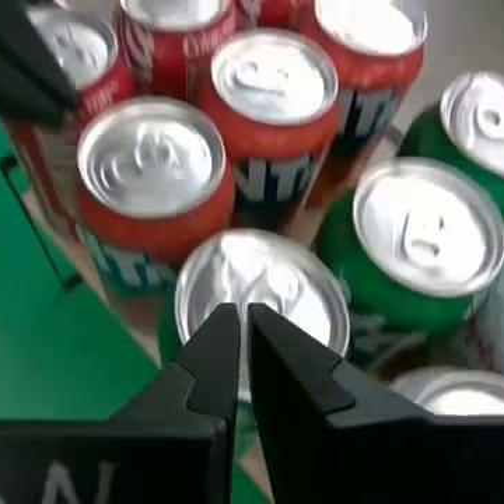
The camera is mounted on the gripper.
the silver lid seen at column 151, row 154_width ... 5 centimeters
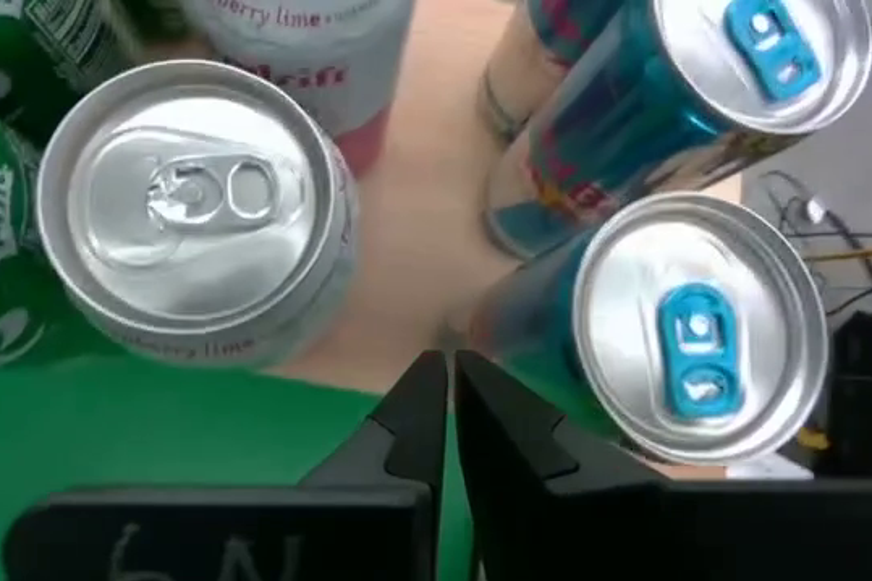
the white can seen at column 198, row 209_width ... 6 centimeters
